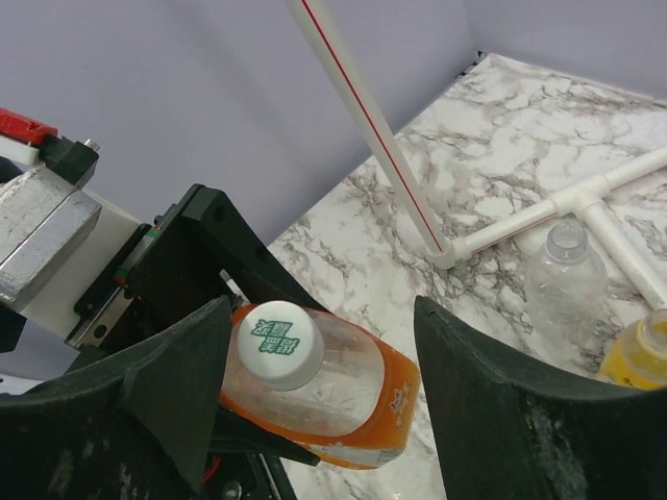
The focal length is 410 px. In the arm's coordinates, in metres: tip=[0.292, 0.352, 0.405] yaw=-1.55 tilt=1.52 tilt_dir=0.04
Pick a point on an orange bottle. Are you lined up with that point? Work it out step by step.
Orange bottle: pixel (309, 375)
Spot straight below the gripper: (371, 354)
Gap right in the image ≈ -0.016 m
Gap up in the image ≈ -0.017 m
Image right, in the arm's axes = (cos(yaw), sin(yaw)) = (cos(-1.55), sin(-1.55)) = (0.021, -1.000)
Image up, in the arm's axes = (-sin(yaw), cos(yaw)) = (1.000, 0.021)
Move = gap right * image right + gap up * image up = -0.016 * (0.021, -1.000) + (-0.017) * (1.000, 0.021) = (-0.017, 0.016) m
Target = tip + move = (0.292, 0.352) + (-0.017, 0.016) = (0.275, 0.368) m
Length of the move = sqrt((-0.017)^2 + 0.016^2) = 0.023 m
Lined up (within 0.02 m)? 0.023 >= 0.02, so no
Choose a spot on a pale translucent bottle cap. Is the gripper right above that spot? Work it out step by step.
Pale translucent bottle cap: pixel (278, 343)
Spot straight below the gripper: (371, 354)
Gap right in the image ≈ -0.021 m
Gap up in the image ≈ -0.008 m, ignoring height (the point only appears above the landing spot because of the viewpoint)
Image right, in the arm's axes = (cos(yaw), sin(yaw)) = (cos(-1.55), sin(-1.55)) = (0.021, -1.000)
Image up, in the arm's axes = (-sin(yaw), cos(yaw)) = (1.000, 0.021)
Move = gap right * image right + gap up * image up = -0.021 * (0.021, -1.000) + (-0.008) * (1.000, 0.021) = (-0.008, 0.021) m
Target = tip + move = (0.292, 0.352) + (-0.008, 0.021) = (0.284, 0.373) m
Length of the move = sqrt((-0.008)^2 + 0.021^2) = 0.022 m
Lined up (within 0.02 m)? 0.022 >= 0.02, so no
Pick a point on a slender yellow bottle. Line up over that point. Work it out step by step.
Slender yellow bottle: pixel (636, 361)
Spot straight below the gripper: (371, 354)
Gap right in the image ≈ 0.130 m
Gap up in the image ≈ 0.028 m
Image right, in the arm's axes = (cos(yaw), sin(yaw)) = (cos(-1.55), sin(-1.55)) = (0.021, -1.000)
Image up, in the arm's axes = (-sin(yaw), cos(yaw)) = (1.000, 0.021)
Move = gap right * image right + gap up * image up = 0.130 * (0.021, -1.000) + 0.028 * (1.000, 0.021) = (0.031, -0.129) m
Target = tip + move = (0.292, 0.352) + (0.031, -0.129) = (0.323, 0.223) m
Length of the move = sqrt(0.031^2 + (-0.129)^2) = 0.133 m
Lined up before the move (within 0.02 m)? 0.133 >= 0.02, so no
